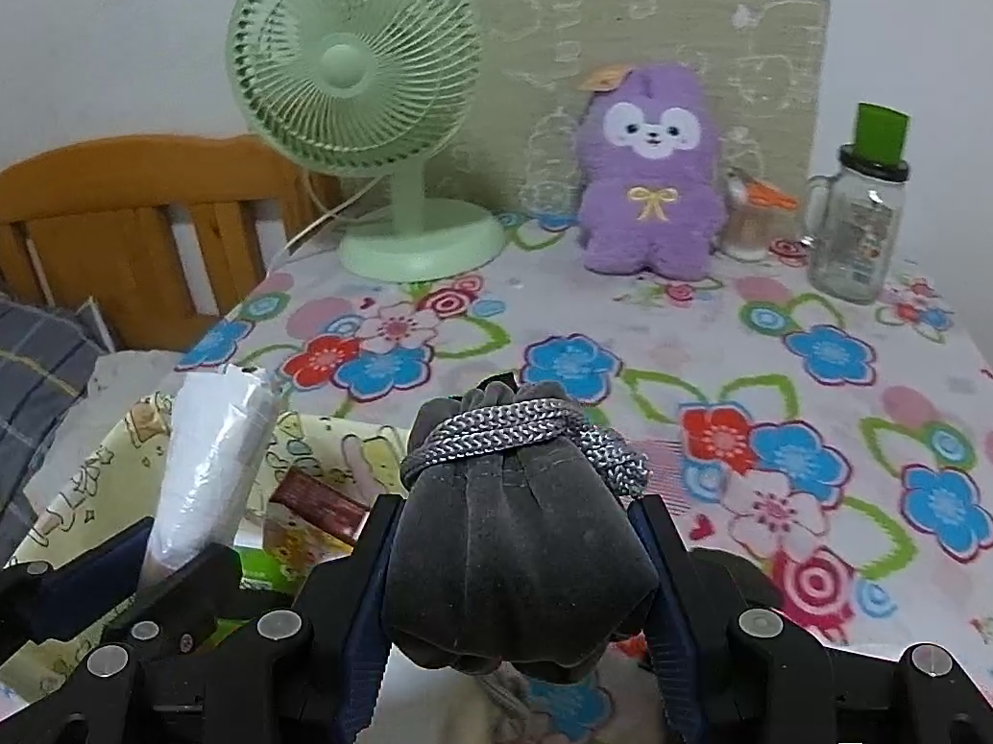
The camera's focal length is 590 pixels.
What's smaller in real life, the green-lidded jar or the grey drawstring pouch?
[A] the green-lidded jar [B] the grey drawstring pouch

B

The green-lidded jar: which way does the bin at [82, 472] have to move to get there, right or left?
[A] right [B] left

A

relative to the grey drawstring pouch, is the green desk fan left or right in the picture?
[A] left [B] right

A

which way does the grey drawstring pouch move in the image to get to the green-lidded jar, up or down?
[A] down [B] up

B

